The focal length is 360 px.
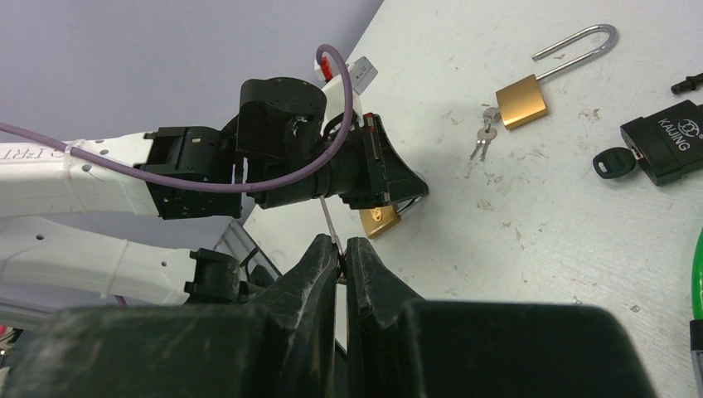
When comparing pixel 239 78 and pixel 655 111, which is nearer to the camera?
pixel 655 111

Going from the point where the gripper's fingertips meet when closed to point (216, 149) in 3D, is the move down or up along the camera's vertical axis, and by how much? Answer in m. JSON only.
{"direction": "up", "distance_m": 0.061}

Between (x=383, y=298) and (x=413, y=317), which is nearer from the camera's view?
(x=413, y=317)

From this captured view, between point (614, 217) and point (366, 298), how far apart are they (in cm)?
30.8

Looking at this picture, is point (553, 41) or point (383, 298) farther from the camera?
point (553, 41)

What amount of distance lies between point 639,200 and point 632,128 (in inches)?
2.32

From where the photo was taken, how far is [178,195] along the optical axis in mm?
305

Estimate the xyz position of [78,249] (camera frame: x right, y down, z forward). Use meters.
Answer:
(-0.288, 0.054, 0.379)

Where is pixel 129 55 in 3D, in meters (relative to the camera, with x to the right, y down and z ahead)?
(-0.366, -0.240, 0.595)

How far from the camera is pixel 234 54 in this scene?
68.1cm

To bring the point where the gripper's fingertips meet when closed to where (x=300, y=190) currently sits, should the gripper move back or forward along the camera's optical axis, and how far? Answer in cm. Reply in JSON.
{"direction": "forward", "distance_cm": 18.8}

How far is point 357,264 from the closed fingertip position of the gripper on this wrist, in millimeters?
43

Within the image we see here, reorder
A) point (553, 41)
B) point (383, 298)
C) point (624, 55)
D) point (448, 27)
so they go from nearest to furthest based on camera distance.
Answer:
1. point (383, 298)
2. point (624, 55)
3. point (553, 41)
4. point (448, 27)

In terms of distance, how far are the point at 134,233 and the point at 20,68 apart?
0.32 m

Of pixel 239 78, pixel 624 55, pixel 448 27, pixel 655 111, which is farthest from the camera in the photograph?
pixel 239 78

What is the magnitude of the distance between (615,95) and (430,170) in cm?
20.4

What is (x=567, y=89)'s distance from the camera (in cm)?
38.1

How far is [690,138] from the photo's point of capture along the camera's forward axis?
265 mm

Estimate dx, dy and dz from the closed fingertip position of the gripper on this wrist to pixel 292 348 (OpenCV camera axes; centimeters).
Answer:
(-0.5, 0.2, -10.1)

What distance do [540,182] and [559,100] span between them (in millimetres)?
99

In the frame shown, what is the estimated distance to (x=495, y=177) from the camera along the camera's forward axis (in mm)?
394

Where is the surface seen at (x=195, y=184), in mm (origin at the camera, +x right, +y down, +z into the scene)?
(-123, -11, 287)

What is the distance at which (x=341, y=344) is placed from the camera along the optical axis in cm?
43.5

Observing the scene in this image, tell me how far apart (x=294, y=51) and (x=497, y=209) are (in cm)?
55.2

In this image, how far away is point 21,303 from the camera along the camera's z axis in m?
0.57

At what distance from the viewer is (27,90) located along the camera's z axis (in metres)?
0.54

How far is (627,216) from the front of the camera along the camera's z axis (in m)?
0.29
